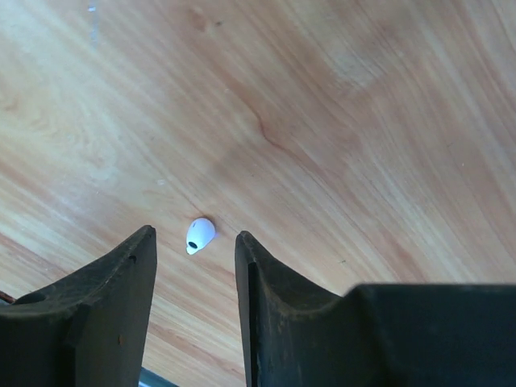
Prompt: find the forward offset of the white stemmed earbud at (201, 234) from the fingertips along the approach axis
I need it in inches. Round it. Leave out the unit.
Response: 1

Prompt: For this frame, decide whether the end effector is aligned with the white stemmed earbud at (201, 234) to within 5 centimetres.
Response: Yes

